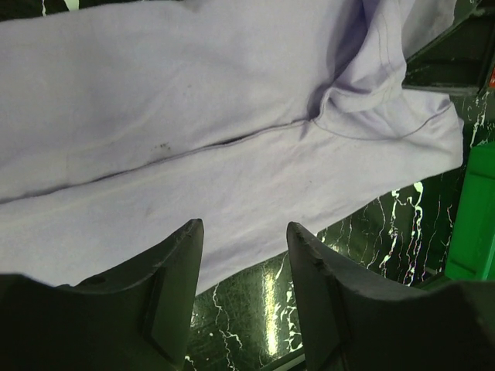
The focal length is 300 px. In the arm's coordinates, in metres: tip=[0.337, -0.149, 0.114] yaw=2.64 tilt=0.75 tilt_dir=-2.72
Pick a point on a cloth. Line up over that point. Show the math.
Cloth: at (253, 116)
Going straight down, the gripper lands at: (181, 179)
Error right in the picture: about 0.062 m
Error up in the picture: about 0.048 m
Picture right, in the arm's axes = (cos(yaw), sin(yaw)) = (cos(2.64), sin(2.64)) = (-0.877, 0.481)
Picture up, in the arm's axes = (-sin(yaw), cos(yaw)) = (-0.481, -0.877)
Move = error right * picture right + error up * picture up = 0.062 * (-0.877, 0.481) + 0.048 * (-0.481, -0.877) = (-0.077, -0.012) m
Goal = tip + move = (0.337, -0.149) + (-0.077, -0.012) = (0.260, -0.161) m
Distance to move = sqrt((-0.077)^2 + (-0.012)^2) = 0.078 m
Already lined up (within 0.02 m)? 0.078 >= 0.02, so no
